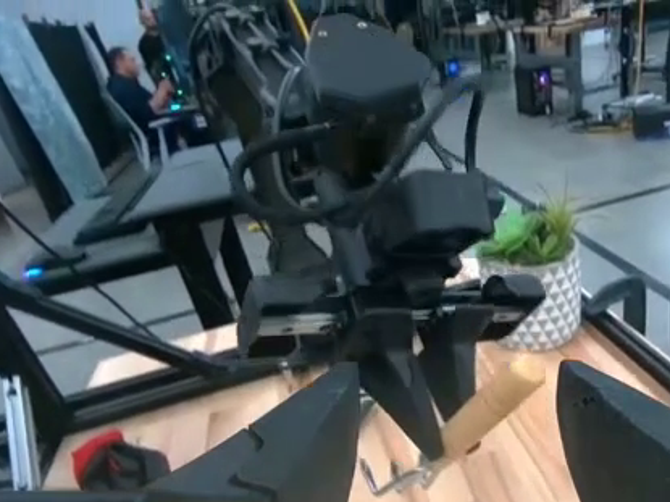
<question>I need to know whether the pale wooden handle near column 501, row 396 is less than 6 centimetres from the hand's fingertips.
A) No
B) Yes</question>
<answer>A</answer>
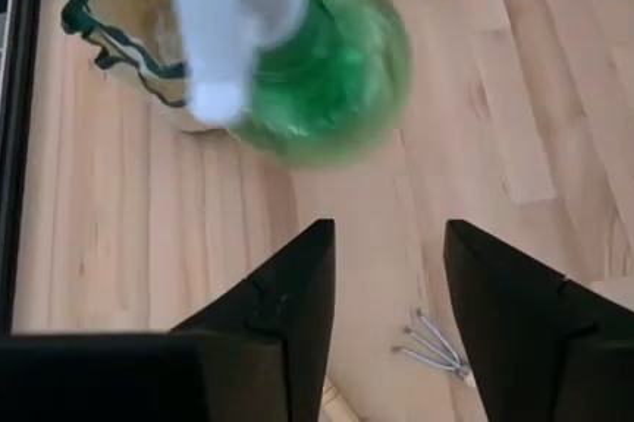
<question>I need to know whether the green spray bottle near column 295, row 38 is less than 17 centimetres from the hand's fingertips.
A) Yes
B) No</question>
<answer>A</answer>
